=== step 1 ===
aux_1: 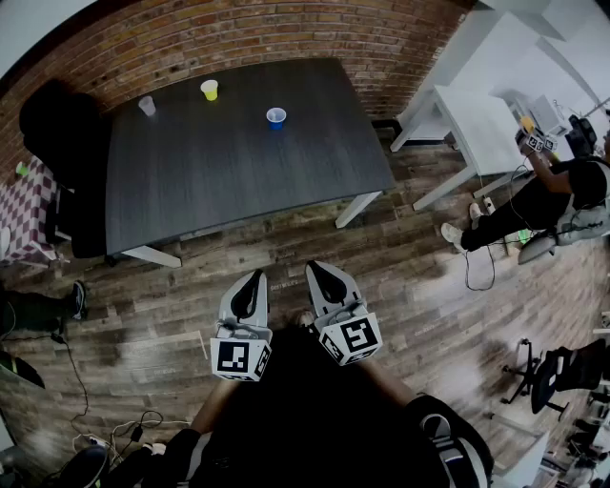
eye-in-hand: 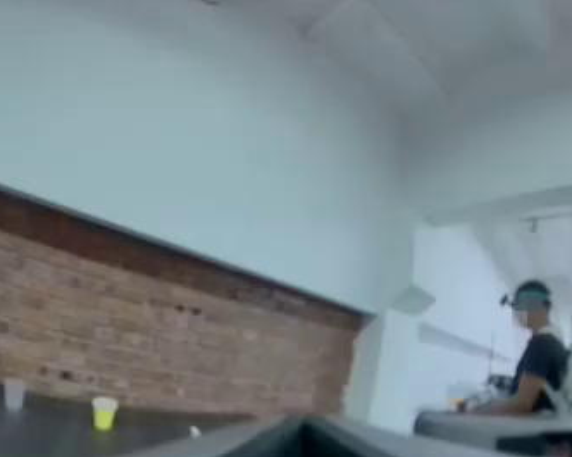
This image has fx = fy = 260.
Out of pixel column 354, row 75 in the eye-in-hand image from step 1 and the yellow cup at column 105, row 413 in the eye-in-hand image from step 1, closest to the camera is the yellow cup at column 105, row 413 in the eye-in-hand image from step 1.
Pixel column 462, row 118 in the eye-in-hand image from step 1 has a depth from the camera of five feet.
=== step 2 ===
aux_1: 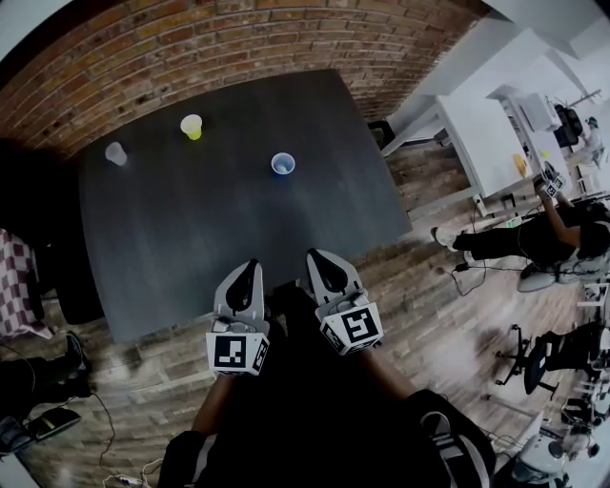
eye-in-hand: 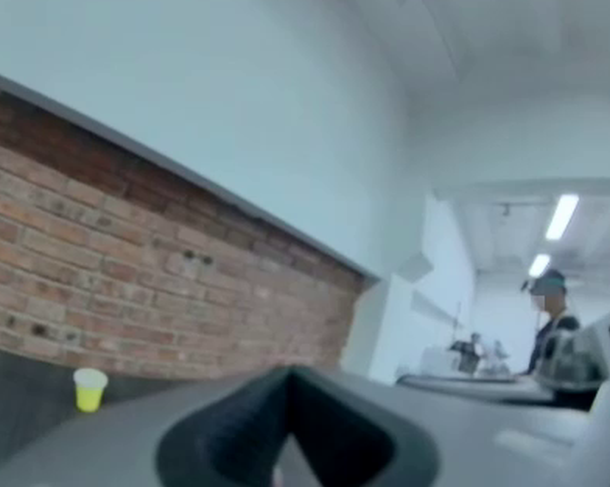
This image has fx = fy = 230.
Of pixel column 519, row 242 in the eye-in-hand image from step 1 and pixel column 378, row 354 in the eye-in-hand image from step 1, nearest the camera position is pixel column 378, row 354 in the eye-in-hand image from step 1.
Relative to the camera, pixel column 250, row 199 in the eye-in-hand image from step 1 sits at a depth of four feet.
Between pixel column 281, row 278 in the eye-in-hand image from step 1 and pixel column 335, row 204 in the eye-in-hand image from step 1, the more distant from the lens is pixel column 335, row 204 in the eye-in-hand image from step 1.
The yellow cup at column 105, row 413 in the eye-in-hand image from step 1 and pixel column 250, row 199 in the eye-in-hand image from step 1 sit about three feet from each other.
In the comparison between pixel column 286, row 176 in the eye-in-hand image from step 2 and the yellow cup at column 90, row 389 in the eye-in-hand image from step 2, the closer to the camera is the yellow cup at column 90, row 389 in the eye-in-hand image from step 2.
